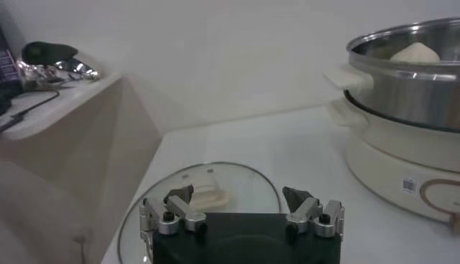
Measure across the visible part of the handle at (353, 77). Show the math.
Actual size ≈ 6.3 cm
Edge pixels: (324, 77), (371, 77)
Apparent size = 371 − 324 = 47 px
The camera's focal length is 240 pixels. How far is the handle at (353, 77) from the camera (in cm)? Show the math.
Distance = focal length × actual size ÷ apparent size = 240 × 6.3 ÷ 47 = 32.2 cm
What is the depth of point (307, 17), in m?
0.585
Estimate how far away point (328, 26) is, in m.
0.594
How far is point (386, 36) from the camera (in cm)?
41.9
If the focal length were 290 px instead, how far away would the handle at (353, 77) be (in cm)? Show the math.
Distance = focal length × actual size ÷ apparent size = 290 × 6.3 ÷ 47 = 38.9 cm
